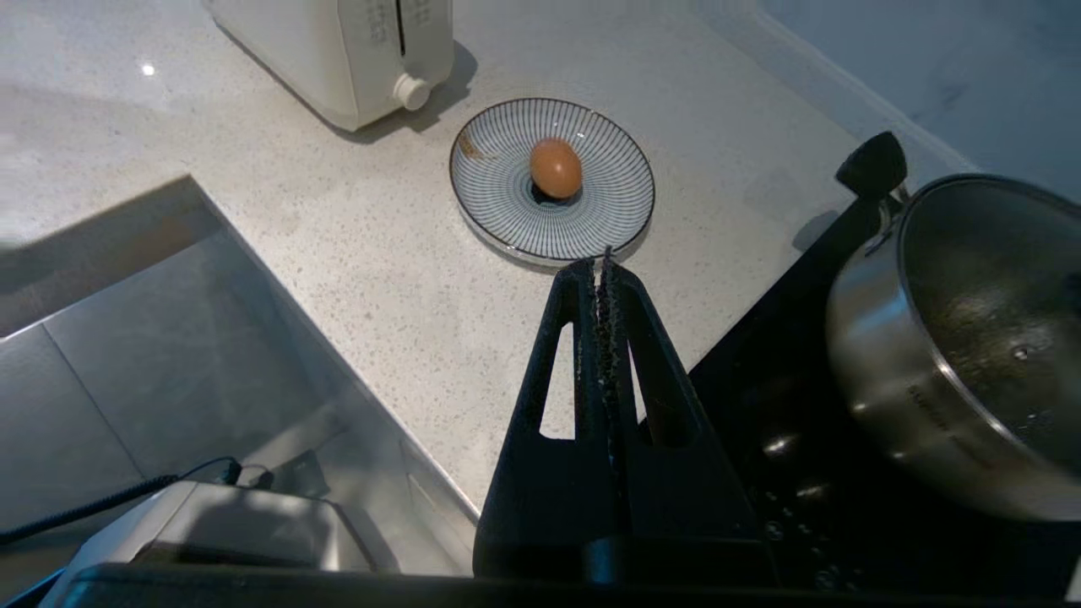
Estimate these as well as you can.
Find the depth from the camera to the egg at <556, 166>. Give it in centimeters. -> 45.7
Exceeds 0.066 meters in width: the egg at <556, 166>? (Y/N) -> N
